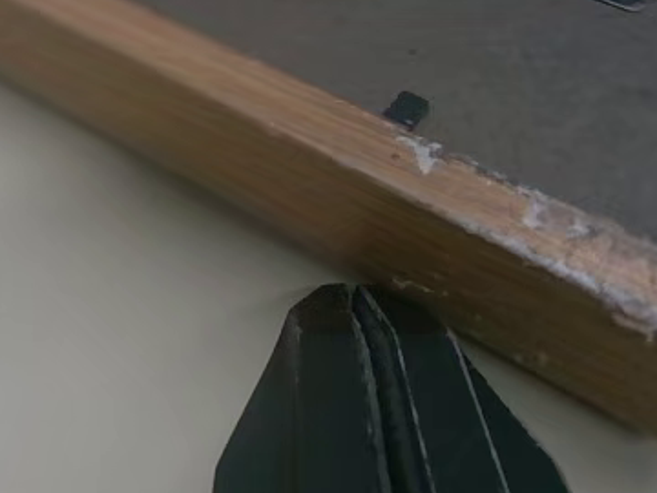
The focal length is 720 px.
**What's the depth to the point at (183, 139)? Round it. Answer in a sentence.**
The point at (183, 139) appears at a camera distance of 10 cm.

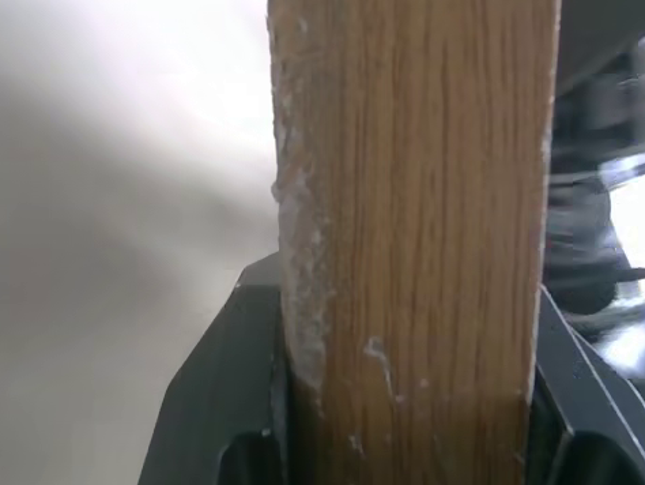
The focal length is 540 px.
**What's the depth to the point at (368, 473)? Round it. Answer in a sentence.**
The point at (368, 473) appears at a camera distance of 6 cm.

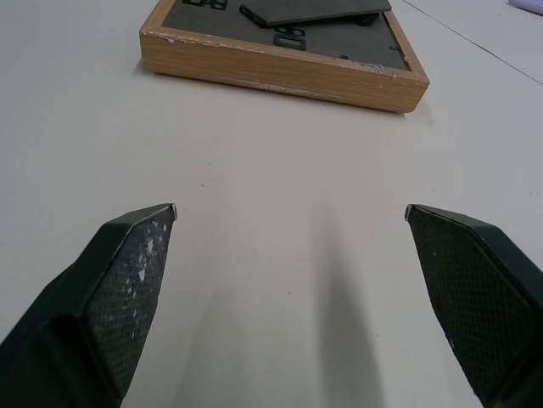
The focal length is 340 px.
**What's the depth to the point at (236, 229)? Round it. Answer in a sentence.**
The point at (236, 229) appears at a camera distance of 14 cm.

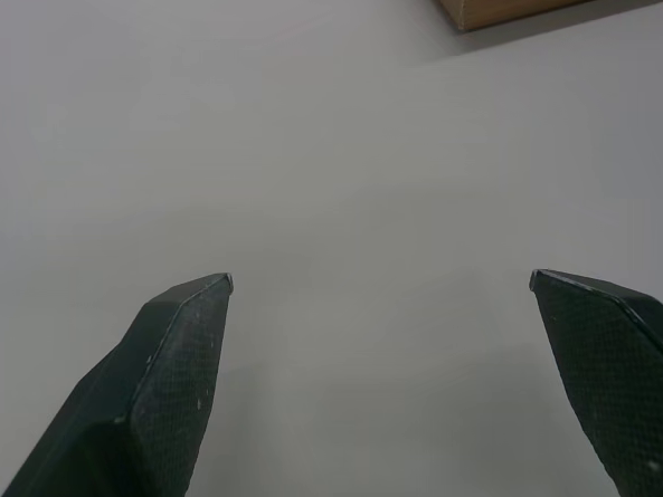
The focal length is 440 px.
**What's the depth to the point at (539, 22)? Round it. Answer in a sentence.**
The point at (539, 22) appears at a camera distance of 18 cm.

